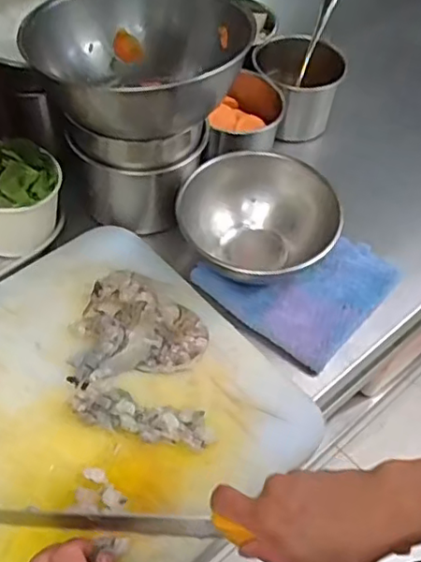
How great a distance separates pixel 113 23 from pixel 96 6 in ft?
0.079

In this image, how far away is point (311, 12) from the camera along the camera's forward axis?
1.236m

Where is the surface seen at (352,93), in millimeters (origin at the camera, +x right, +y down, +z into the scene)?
(257, -337, 1159)

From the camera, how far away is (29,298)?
2.024 feet

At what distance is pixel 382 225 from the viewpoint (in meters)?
1.419

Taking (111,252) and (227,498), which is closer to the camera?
(227,498)

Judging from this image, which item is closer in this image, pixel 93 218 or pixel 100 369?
pixel 100 369

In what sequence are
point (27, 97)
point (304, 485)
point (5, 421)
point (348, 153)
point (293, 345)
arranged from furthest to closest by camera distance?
point (348, 153), point (27, 97), point (293, 345), point (5, 421), point (304, 485)

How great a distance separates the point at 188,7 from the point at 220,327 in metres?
0.328

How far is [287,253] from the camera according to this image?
2.205 feet

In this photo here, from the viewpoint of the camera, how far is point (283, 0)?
1.243 meters

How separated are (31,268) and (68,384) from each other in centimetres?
14.4

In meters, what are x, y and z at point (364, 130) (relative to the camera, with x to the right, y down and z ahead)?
(0.296, -0.285, 1.221)

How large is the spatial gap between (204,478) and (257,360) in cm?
13.5

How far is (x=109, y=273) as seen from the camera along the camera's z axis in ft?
2.048

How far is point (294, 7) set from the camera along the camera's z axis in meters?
1.246

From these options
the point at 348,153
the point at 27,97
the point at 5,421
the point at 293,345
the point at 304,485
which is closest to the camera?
the point at 304,485

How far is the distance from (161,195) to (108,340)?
0.197 meters

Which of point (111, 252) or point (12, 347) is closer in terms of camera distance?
point (12, 347)

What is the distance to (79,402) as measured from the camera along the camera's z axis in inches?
21.15

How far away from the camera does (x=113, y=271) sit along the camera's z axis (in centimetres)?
64.7

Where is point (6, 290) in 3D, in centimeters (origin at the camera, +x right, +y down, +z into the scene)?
(-20.8, 1.1, 62.0)

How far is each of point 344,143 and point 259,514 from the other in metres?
0.993
